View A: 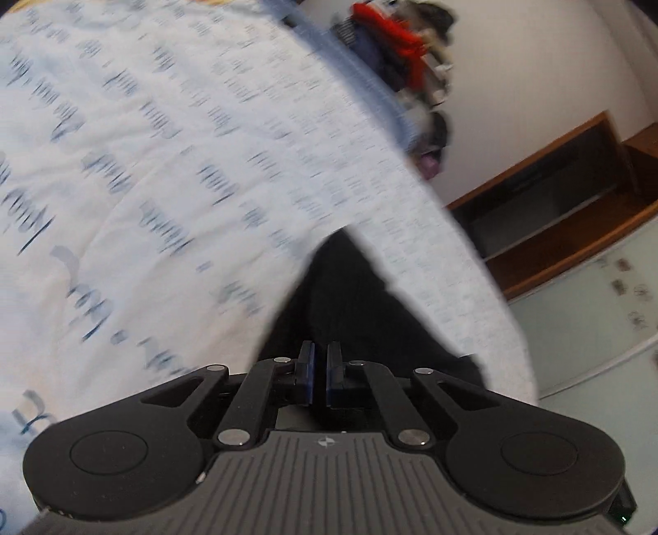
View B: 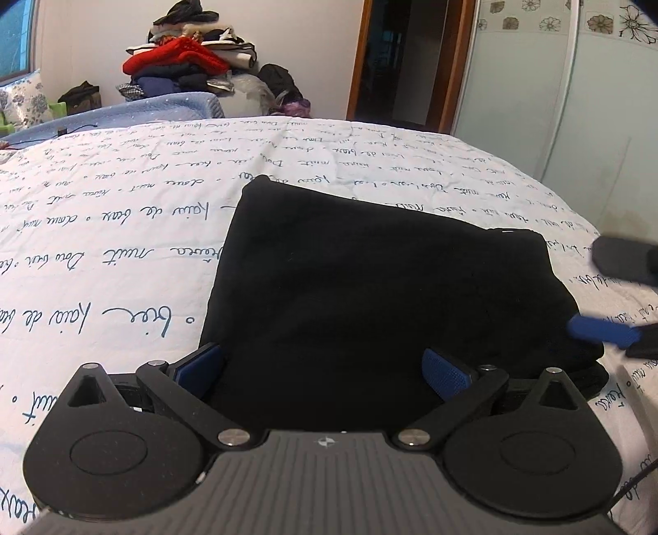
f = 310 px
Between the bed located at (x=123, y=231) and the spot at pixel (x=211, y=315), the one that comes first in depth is the spot at pixel (x=211, y=315).
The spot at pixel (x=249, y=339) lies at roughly 15.1 cm from the camera.
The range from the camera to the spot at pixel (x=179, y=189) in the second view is 30.3 cm.
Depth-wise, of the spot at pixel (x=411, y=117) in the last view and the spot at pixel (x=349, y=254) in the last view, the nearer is the spot at pixel (x=349, y=254) in the last view.
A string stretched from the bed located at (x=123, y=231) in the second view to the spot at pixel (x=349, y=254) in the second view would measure 20.0 cm.
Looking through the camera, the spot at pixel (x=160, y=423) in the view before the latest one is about 5.9 cm away.
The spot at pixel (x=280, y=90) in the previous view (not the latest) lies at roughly 39.7 cm from the camera.
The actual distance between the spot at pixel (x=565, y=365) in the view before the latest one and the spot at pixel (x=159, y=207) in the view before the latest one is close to 149.3 cm.
